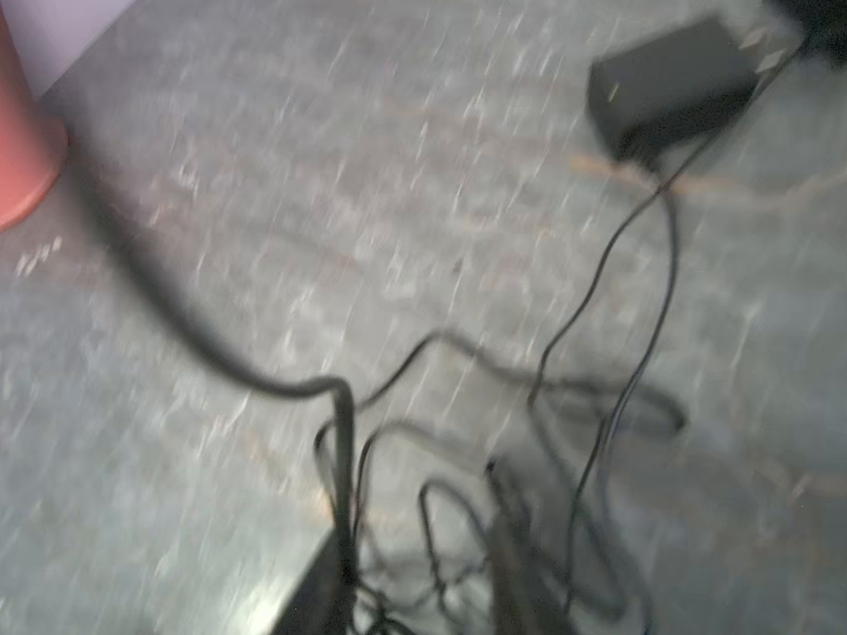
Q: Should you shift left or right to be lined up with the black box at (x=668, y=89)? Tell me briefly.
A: Should be right.
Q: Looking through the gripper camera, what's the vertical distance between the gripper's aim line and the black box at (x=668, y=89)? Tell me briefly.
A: 0.087 meters up.
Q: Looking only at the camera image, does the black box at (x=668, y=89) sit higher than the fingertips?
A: Yes.
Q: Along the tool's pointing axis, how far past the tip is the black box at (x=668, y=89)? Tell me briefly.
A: 0.109 meters ahead.
